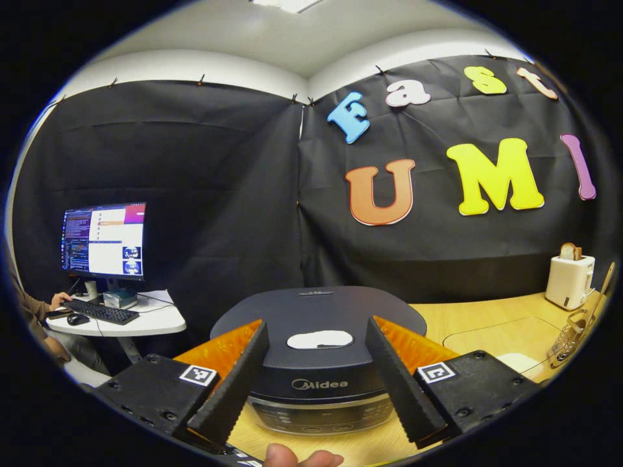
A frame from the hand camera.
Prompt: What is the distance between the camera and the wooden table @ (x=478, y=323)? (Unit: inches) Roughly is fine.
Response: 14

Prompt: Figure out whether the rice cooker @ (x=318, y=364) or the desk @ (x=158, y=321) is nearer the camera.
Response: rice cooker

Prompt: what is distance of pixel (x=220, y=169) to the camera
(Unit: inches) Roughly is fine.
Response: 33

